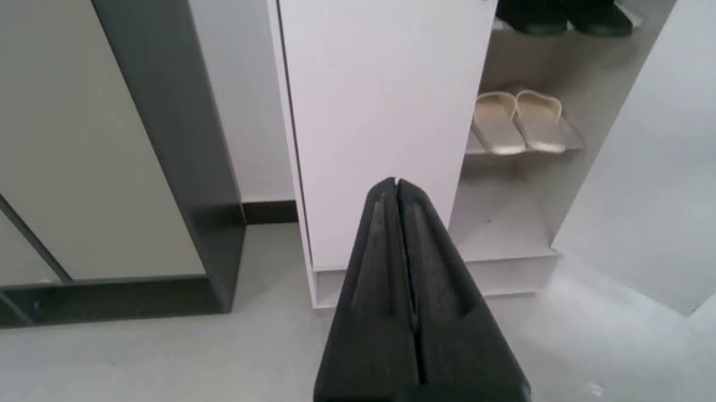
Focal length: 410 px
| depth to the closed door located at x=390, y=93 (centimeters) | 47.8 |
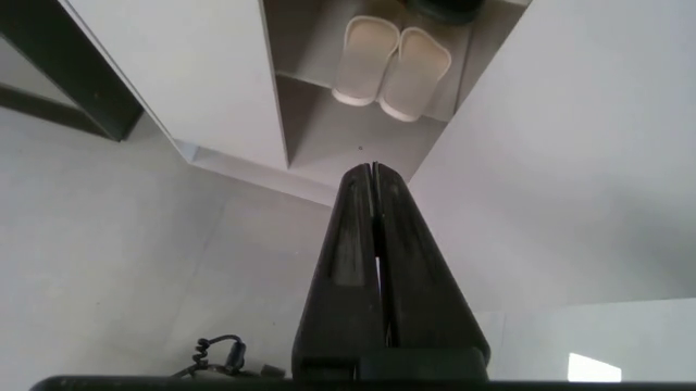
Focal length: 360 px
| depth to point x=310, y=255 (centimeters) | 91.5 |
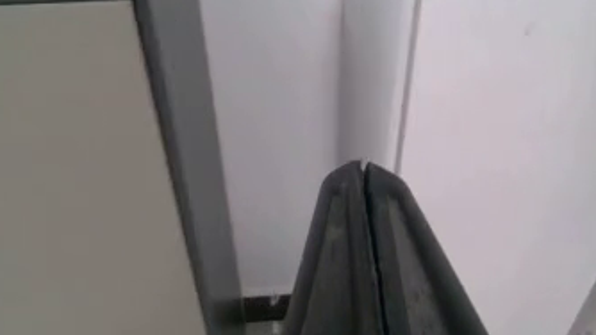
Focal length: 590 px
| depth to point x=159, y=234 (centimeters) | 49.1 |
